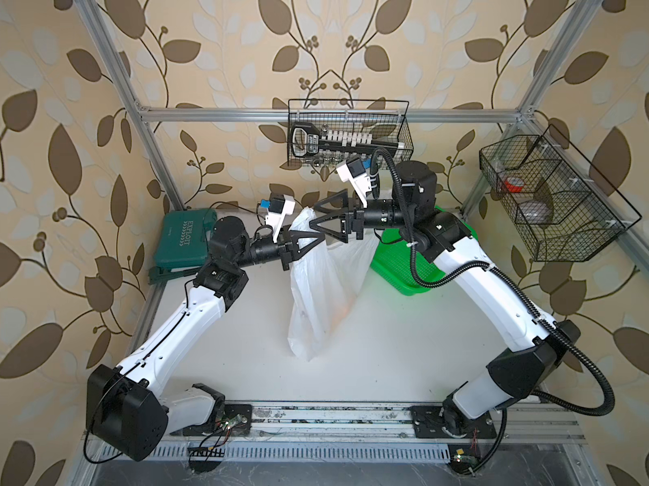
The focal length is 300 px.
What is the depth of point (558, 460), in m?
0.707
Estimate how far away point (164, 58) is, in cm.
83.7
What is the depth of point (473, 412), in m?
0.615
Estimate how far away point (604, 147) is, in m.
0.699
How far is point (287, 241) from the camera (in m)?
0.578
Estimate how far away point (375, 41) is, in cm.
79.8
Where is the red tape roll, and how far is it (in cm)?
(515, 184), 82.8 cm
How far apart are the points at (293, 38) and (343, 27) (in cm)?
13.2
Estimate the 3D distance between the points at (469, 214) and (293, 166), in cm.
76.6
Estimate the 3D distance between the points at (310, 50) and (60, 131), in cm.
64.7
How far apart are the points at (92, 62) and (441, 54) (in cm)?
94.0
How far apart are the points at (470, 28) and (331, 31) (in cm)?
36.2
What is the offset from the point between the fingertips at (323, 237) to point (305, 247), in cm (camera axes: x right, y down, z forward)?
-3.9, 2.0, 0.2
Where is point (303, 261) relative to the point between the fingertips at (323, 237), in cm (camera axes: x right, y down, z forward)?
-4.3, 5.0, 1.3
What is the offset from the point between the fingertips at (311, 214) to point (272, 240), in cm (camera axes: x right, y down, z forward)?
-7.7, 5.3, -1.7
